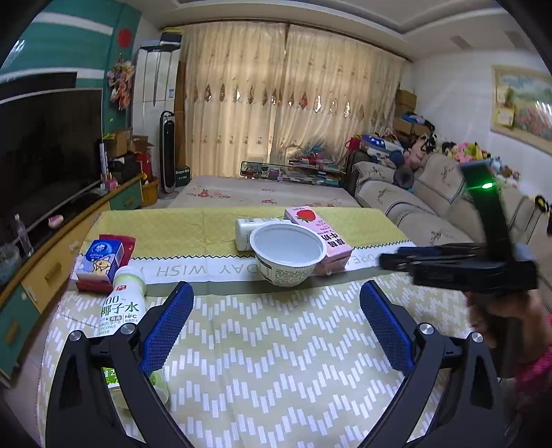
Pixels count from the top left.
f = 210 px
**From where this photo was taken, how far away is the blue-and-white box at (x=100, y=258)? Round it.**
20 centimetres

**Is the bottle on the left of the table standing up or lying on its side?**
It is lying on its side.

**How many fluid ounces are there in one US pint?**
There are 16 US fluid ounces in one US pint.

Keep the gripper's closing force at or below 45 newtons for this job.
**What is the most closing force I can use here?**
45 newtons

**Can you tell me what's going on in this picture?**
Two dark gripper fingers reach over a cloth-covered table holding a white bowl-like container, cartons and a bottle, while someone's hand holds another black device on the right, in a living room with a sofa, a TV and curtains.

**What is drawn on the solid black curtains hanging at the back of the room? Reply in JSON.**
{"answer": "The curtains are not black; they are cream or beige, with a row of small dark motifs across them."}

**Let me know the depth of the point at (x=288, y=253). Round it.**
27 centimetres

